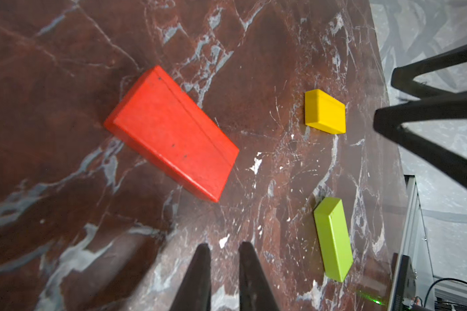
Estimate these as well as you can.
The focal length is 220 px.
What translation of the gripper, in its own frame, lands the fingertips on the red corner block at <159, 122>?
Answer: Approximately 27 millimetres to the left, 48 millimetres up and 21 millimetres forward.
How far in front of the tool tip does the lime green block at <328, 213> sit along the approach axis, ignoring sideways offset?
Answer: 78 millimetres in the pointing direction.
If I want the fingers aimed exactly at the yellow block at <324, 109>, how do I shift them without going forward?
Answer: Translate 89 millimetres to the right and 11 millimetres up.
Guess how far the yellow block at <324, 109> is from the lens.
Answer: It's about 202 millimetres away.
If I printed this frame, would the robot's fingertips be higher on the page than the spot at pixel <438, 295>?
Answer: Yes.
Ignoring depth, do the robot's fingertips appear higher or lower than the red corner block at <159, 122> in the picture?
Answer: The robot's fingertips are lower in the picture.
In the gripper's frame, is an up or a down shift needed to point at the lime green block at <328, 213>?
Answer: To aim directly at the lime green block at <328, 213>, the end effector must shift, in its own frame, down.
